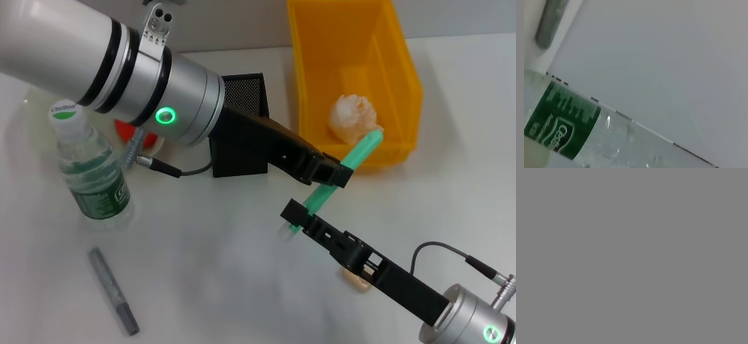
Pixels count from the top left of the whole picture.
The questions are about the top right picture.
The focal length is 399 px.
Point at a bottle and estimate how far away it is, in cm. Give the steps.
Location: (581, 137)
Edge pixels: (575, 161), (603, 106)
Apparent span = sqrt((603 - 575)**2 + (161 - 106)**2) = 62 px
True span ~ 5.9 cm
Depth = focal length * true span / apparent span = 399 * 5.9 / 62 = 38.0 cm
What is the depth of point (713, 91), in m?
0.86
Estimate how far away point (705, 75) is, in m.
0.84
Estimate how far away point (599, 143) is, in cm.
36.2
